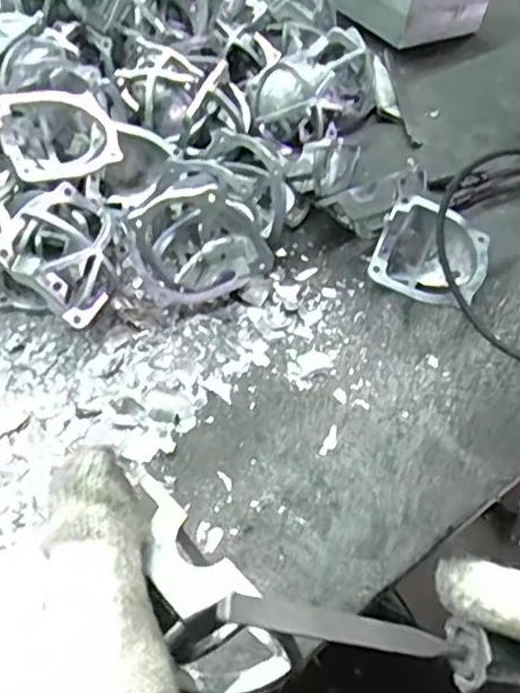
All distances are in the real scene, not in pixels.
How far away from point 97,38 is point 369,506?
1.576 feet

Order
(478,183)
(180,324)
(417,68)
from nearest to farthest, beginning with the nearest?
(180,324), (478,183), (417,68)

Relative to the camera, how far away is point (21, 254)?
430 mm

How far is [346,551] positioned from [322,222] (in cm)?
27.5

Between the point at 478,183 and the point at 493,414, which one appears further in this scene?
the point at 478,183

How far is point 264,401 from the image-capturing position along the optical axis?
43.4cm

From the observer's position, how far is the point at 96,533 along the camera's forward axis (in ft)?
0.714

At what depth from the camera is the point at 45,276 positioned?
1.389 feet

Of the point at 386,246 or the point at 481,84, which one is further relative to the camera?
the point at 481,84

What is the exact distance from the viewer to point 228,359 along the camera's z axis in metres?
0.454

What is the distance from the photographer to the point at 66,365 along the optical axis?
447 millimetres

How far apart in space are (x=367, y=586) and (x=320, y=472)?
71 mm

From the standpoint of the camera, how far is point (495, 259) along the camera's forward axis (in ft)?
1.710

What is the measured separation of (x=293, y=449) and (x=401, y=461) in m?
0.068

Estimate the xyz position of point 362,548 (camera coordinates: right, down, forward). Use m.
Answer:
(0.058, 0.114, 0.374)

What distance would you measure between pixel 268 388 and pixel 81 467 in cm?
22.3

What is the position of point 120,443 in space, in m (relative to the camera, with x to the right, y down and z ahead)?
(-0.086, 0.059, 0.410)

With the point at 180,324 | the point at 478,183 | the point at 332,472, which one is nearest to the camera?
the point at 332,472

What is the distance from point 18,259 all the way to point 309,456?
0.225m

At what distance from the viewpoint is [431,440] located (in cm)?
42.0

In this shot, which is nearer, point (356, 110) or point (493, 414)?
point (493, 414)

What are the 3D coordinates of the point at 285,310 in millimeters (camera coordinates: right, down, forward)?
(19, -26, 483)

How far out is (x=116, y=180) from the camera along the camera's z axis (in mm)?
554
